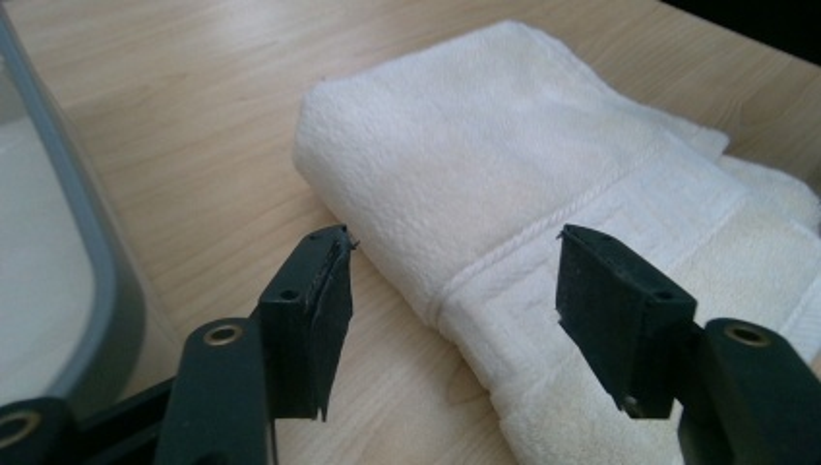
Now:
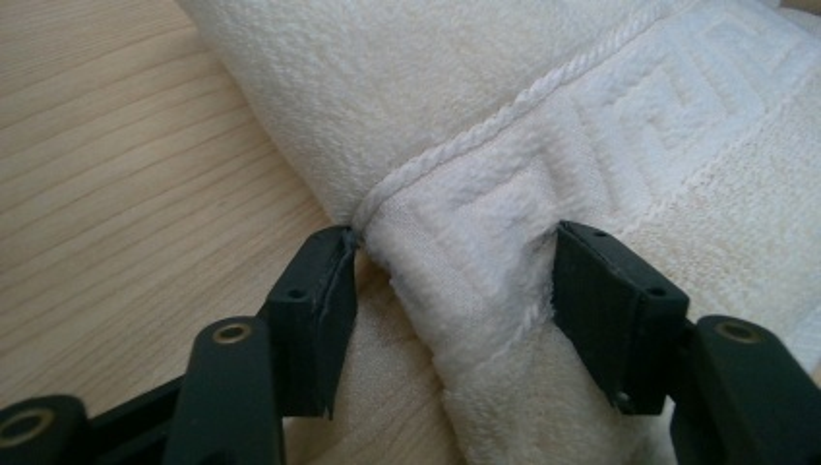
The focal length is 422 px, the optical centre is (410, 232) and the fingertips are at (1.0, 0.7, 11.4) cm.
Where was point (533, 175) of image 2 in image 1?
[540, 276]
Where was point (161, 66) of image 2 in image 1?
[294, 220]
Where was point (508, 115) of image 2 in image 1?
[517, 241]
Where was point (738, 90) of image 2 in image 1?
[679, 223]
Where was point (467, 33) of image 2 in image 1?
[488, 198]
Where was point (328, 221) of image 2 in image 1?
[415, 316]
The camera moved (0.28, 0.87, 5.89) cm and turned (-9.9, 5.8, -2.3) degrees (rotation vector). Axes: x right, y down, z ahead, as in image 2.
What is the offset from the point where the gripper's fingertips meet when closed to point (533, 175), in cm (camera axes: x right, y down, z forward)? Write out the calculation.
In image 1: (540, 276)
Lens distortion: small
With the camera's turn undone = (540, 276) rotated by (9.9, -5.8, 2.3) degrees = (494, 207)
Shift in x = 494 - 533 = -39 px
Pixels from centre = 494 - 410 = 84 px
Depth = (focal length * move right - pixels from centre * move ahead) / shift = (422 * 0.28 - 84 * 5.89) / (-39) = (118.16 - 494.76) / (-39) = -376.6 / (-39) = 9.7 cm
Right of the camera = (x - centre x) * depth / focal length = (533 - 410) * 9.7 / 422 = 2.8 cm
Down from the camera = (y - centre y) * depth / focal length = (175 - 232) * 9.7 / 422 = -1.3 cm
Offset = (right, down, depth) - fingertips = (2.8, -1.3, 9.7) - (1.0, 0.7, 11.4) = (1.8, -2.0, -1.7) cm
Between the fingers? no
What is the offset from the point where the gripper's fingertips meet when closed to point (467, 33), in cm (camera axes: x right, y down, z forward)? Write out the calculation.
In image 1: (488, 198)
Lens distortion: small
With the camera's turn undone = (488, 198) rotated by (9.9, -5.8, 2.3) degrees = (449, 126)
Shift in y = 126 - 33 = 93 px
Pixels from centre = 126 - 232 = -106 px
Depth = (focal length * move down - pixels from centre * move ahead) / shift = (422 * 0.87 - (-106) * 5.89) / 93 = (367.14 - (-624.34)) / 93 = 991.48 / 93 = 10.7 cm
Right of the camera = (x - centre x) * depth / focal length = (467 - 410) * 10.7 / 422 = 1.4 cm
Down from the camera = (y - centre y) * depth / focal length = (33 - 232) * 10.7 / 422 = -5.0 cm
Offset = (right, down, depth) - fingertips = (1.4, -5.0, 10.7) - (1.0, 0.7, 11.4) = (0.4, -5.7, -0.7) cm
Between the fingers? no
